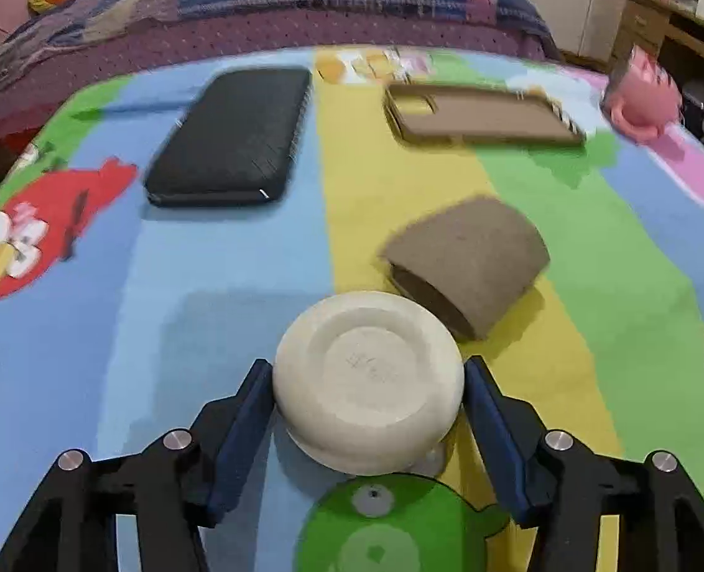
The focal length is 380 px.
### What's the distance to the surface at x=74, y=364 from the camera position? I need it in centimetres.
Approx. 12.7 centimetres.

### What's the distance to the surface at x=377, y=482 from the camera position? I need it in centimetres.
Approx. 10.9 centimetres.

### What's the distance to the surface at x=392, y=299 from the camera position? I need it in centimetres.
Approx. 12.2 centimetres.

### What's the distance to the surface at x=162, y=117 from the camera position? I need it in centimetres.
Approx. 24.9 centimetres.

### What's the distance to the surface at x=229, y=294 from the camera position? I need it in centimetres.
Approx. 15.2 centimetres.

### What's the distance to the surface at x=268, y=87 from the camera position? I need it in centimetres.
Approx. 24.2 centimetres.

